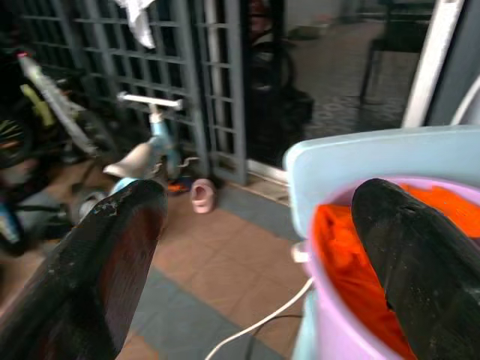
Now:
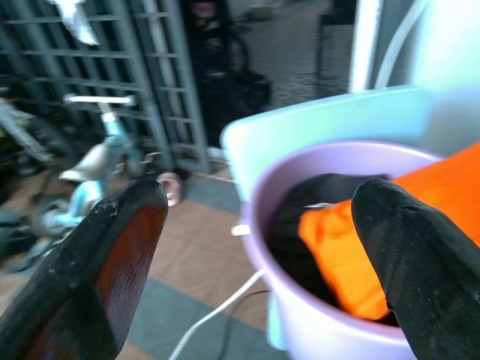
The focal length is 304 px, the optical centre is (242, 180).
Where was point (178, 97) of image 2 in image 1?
[223, 106]
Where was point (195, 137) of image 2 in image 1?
[235, 148]
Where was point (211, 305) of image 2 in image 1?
[235, 320]
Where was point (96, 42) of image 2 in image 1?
[153, 45]
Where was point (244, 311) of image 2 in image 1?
[267, 332]
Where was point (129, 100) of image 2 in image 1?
[177, 104]
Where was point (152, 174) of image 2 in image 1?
[187, 178]
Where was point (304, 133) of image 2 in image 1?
[366, 162]
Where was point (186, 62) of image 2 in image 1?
[238, 74]
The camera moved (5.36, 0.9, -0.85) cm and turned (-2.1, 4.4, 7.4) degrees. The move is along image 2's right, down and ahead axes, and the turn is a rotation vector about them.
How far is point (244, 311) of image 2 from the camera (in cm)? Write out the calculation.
Match in image 1: (267, 332)
Lens distortion: small
Corrected for the turn = (267, 332) rotated by (2.1, -4.4, -7.4) degrees = (262, 315)
Shift in x = 262 - 244 = 18 px
Pixels from centre = 262 - 242 = 20 px
Depth = (focal length × move right - pixels from centre × move ahead) / shift = (304 × 5.36 - 20 × (-0.85)) / 18 = (1629.44 - (-17)) / 18 = 1646.44 / 18 = 91.5 cm
